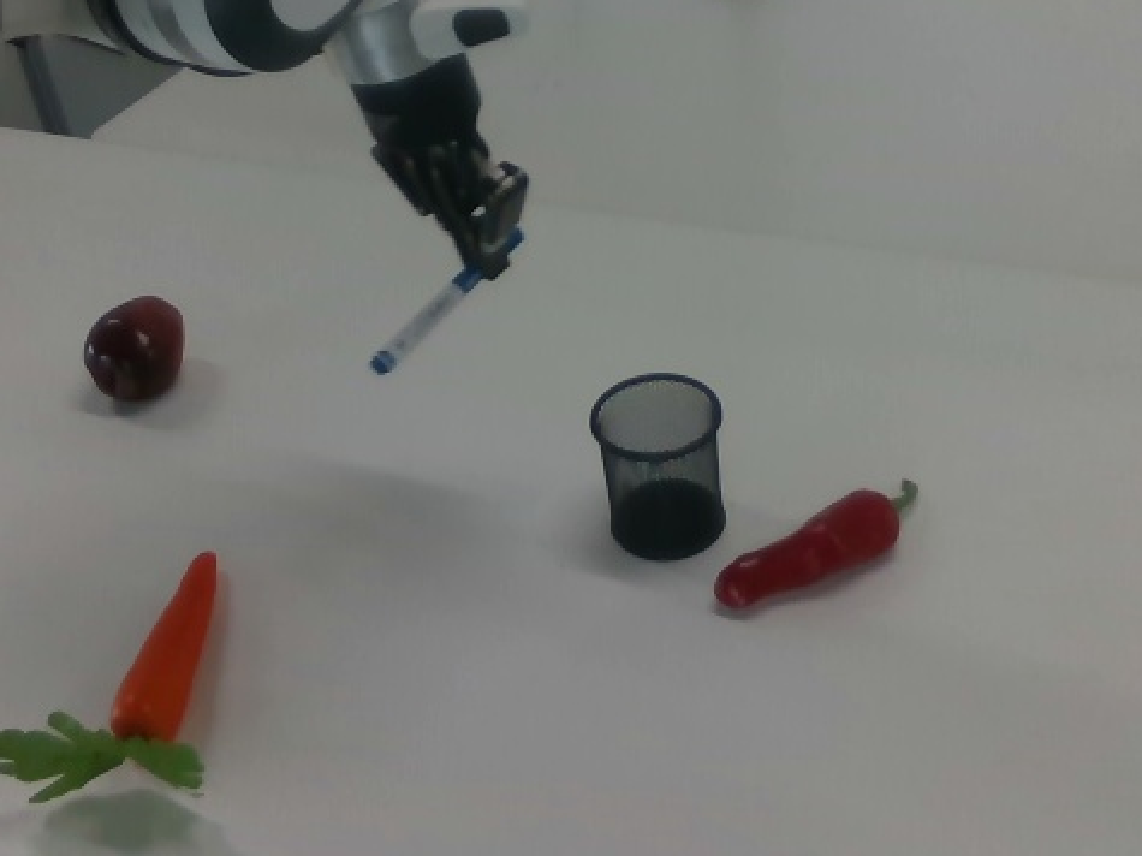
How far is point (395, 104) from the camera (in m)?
0.878
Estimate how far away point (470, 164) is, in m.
0.908
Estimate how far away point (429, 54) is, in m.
0.857
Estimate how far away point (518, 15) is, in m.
0.848
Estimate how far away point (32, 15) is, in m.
0.774
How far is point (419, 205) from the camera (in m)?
0.987
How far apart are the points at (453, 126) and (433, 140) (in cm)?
1.5
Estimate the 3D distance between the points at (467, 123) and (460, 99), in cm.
1.7
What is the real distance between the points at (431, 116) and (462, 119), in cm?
2.2
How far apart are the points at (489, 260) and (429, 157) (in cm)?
8.8
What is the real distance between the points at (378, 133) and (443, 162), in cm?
4.8
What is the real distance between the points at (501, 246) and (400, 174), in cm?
8.4
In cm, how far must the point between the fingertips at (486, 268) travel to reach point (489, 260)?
2.5
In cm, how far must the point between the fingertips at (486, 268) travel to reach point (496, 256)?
3.0
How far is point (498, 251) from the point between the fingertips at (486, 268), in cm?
3.1
